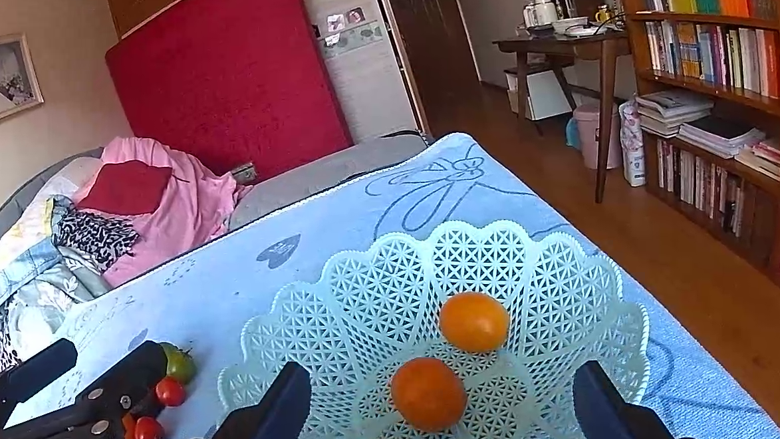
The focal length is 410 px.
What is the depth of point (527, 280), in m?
0.26
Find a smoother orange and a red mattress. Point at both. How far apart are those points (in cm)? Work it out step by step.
Smoother orange: at (426, 390), depth ≈ 18.9 cm
Red mattress: at (223, 78), depth ≈ 265.3 cm
Gap across the image ≈ 223.8 cm
Depth gap = 265.3 - 18.9 = 246.4 cm
Straight-line distance = √(gap across the image² + depth gap²) = √(223.8² + 246.4²) = 332.9 cm
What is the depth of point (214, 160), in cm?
289.7
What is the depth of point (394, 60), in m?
3.19
